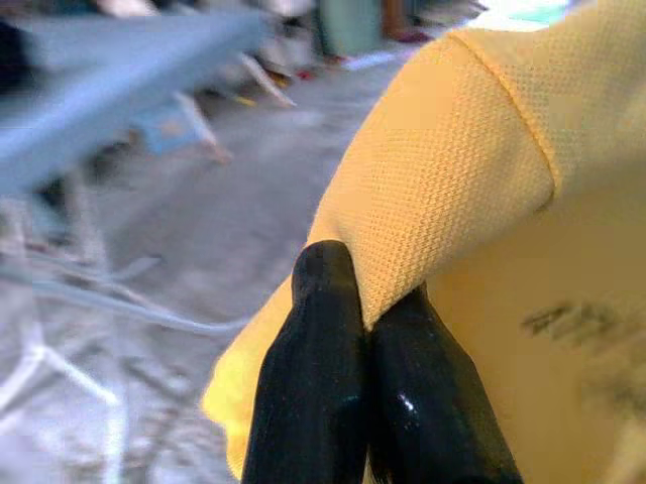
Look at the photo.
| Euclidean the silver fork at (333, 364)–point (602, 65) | No silver fork in view. |
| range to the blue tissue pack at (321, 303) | No blue tissue pack in this image. |
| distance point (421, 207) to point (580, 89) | 0.038 m. |
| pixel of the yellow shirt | (454, 192) |
